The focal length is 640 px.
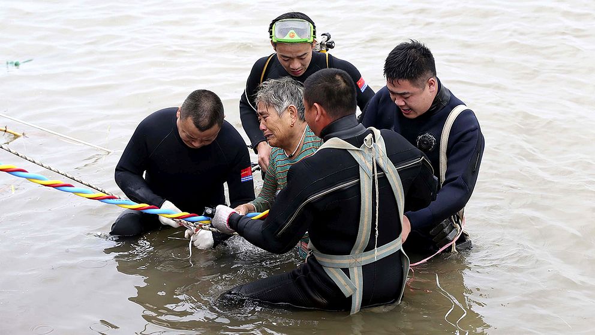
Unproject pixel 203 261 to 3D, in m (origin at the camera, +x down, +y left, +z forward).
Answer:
(0.68, 0.68, 4.64)

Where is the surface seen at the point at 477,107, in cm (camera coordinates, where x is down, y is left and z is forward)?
(-74, -222, 790)

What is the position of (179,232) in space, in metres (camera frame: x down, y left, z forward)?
(0.52, 0.94, 5.11)

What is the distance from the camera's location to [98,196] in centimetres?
397

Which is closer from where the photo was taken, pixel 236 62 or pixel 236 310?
pixel 236 310

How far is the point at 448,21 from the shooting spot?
11352 millimetres

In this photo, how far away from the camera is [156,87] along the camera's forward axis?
8.70 m

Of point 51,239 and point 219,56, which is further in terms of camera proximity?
point 219,56

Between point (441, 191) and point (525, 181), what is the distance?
253cm

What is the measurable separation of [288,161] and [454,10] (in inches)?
346

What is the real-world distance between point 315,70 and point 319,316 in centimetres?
202

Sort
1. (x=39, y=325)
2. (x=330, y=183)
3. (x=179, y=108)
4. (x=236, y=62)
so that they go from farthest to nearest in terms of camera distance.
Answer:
(x=236, y=62)
(x=179, y=108)
(x=39, y=325)
(x=330, y=183)

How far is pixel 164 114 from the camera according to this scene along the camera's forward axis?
4613 mm

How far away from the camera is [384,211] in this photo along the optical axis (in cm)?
333

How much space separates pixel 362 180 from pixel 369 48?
291 inches

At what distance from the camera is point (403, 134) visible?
14.0ft

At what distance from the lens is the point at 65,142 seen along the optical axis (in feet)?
22.8

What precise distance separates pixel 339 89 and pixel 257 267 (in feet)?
5.86

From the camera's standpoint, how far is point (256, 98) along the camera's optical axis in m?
3.98

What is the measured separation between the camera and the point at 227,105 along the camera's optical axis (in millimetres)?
8180

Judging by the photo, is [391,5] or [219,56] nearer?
[219,56]

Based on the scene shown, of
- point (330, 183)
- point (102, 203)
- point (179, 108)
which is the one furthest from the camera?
point (102, 203)

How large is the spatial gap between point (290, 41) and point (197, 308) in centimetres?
204
